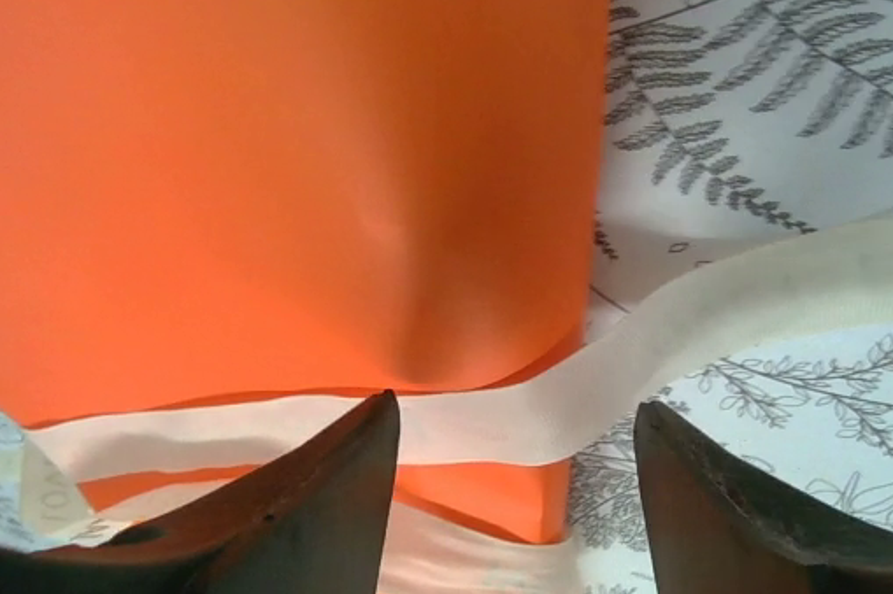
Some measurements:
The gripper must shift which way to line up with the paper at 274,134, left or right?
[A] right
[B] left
[B] left

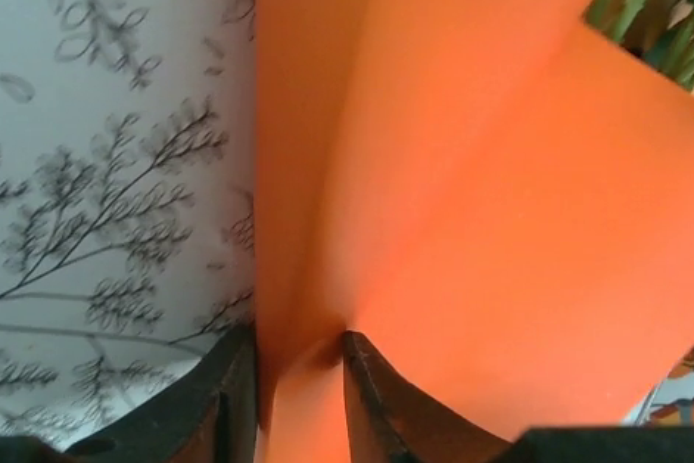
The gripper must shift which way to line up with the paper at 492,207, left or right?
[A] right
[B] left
[A] right

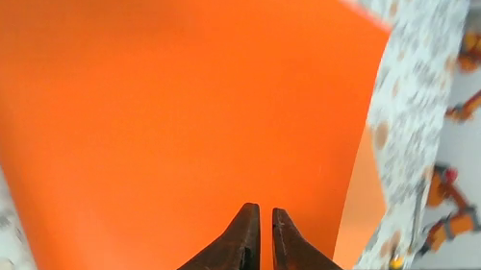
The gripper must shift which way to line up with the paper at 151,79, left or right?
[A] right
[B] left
[B] left

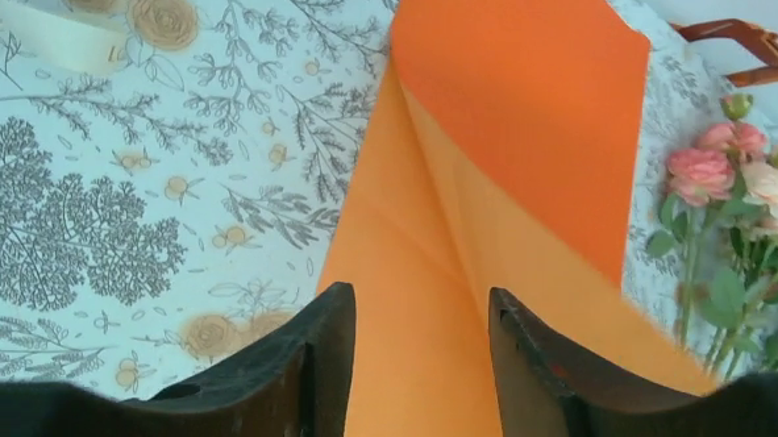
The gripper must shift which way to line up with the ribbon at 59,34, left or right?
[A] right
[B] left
[B] left

